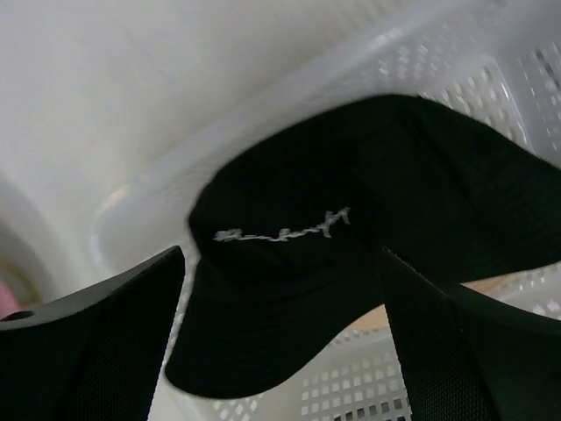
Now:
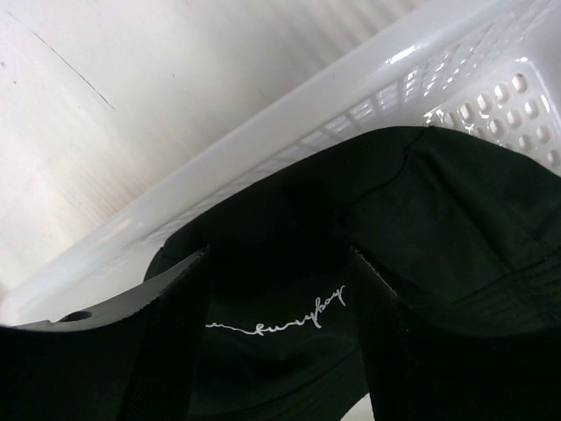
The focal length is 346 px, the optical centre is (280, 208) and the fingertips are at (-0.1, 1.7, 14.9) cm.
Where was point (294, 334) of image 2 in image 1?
[308, 241]
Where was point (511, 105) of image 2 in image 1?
[480, 90]
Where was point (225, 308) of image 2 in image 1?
[258, 211]
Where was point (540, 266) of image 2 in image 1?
[493, 204]
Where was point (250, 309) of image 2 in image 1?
[276, 213]
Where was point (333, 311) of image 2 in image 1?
[340, 227]
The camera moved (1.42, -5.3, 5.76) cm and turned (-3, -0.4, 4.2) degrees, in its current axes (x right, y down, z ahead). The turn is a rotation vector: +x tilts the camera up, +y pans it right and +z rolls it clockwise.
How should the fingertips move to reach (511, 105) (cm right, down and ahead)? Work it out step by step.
In image 1: (480, 90)
Lens distortion: small
With the camera's turn undone = (480, 90) rotated by (3, 0.4, -4.2) degrees = (477, 54)
Parallax in y = 54 − 105 = -51 px
Pixels from centre = 54 − 208 = -154 px
Depth = (focal length × move down − pixels from centre × move ahead) / parallax = (346 × (-5.3) − (-154) × 5.76) / (-51) = (-1833.8 − (-887.04)) / (-51) = -946.76 / (-51) = 18.6 cm
Right of the camera ≈ 12.6 cm
Down from the camera ≈ -5.6 cm
Offset = (right, down, depth) − fingertips = (12.6, -5.6, 18.6) − (-0.1, 1.7, 14.9) = (12.7, -7.3, 3.7) cm
Between the fingers? no
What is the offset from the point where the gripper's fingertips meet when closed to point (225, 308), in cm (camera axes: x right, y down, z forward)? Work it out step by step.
In image 1: (258, 211)
Lens distortion: small
With the camera's turn undone = (258, 211) rotated by (3, 0.4, -4.2) degrees = (260, 194)
Parallax in y = 194 − 308 = -114 px
Pixels from centre = 194 − 208 = -14 px
Depth = (focal length × move down − pixels from centre × move ahead) / parallax = (346 × (-5.3) − (-14) × 5.76) / (-114) = (-1833.8 − (-80.64)) / (-114) = -1753.16 / (-114) = 15.4 cm
Right of the camera = (x − centre x) × depth / focal length = (225 − 280) × 15.4 / 346 = -2.4 cm
Down from the camera = (y − centre y) × depth / focal length = (308 − 208) × 15.4 / 346 = 4.5 cm
Offset = (right, down, depth) − fingertips = (-2.4, 4.5, 15.4) − (-0.1, 1.7, 14.9) = (-2.3, 2.8, 0.5) cm
Between the fingers? no
